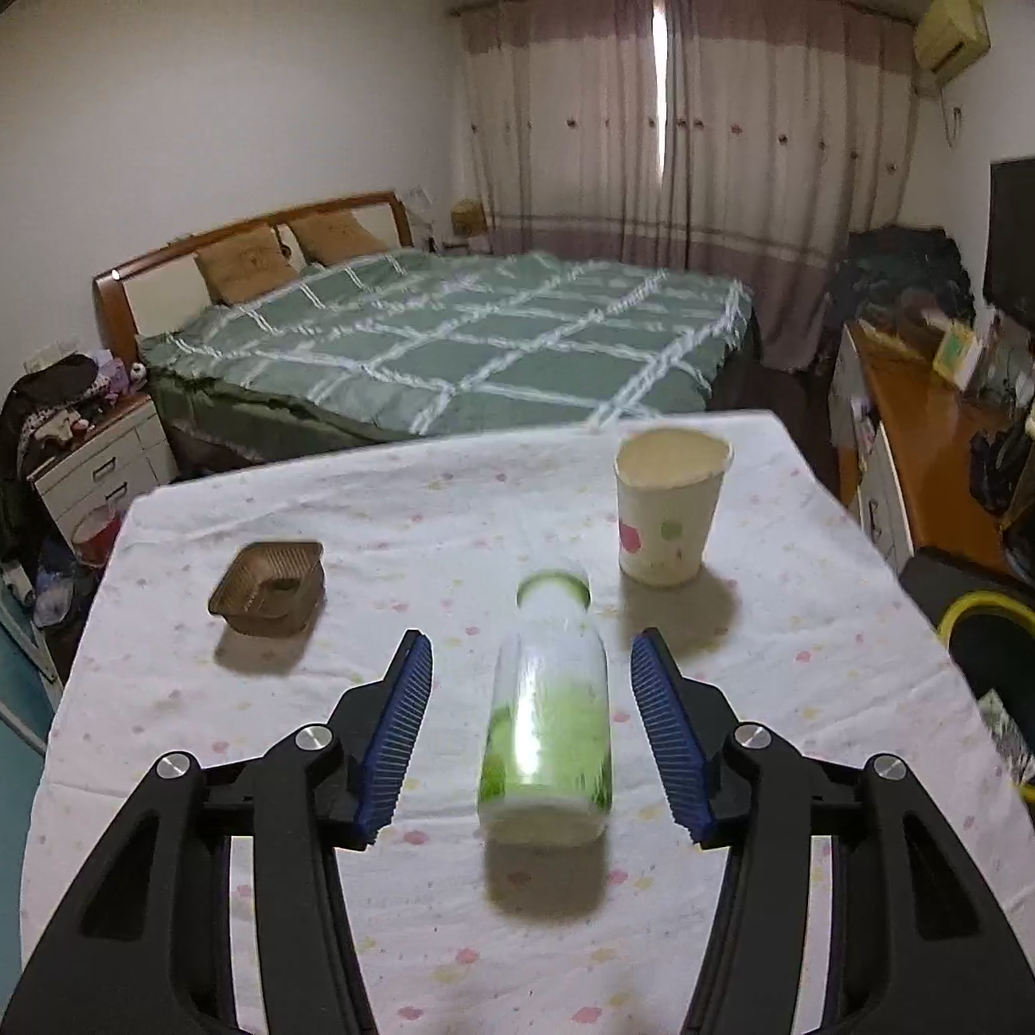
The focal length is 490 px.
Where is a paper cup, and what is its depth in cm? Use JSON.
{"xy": [669, 472], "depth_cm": 26.2}
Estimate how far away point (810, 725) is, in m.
0.213
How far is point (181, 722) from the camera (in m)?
0.219
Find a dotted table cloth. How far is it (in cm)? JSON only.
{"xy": [474, 935], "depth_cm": 14.7}
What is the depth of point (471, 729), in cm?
22.8
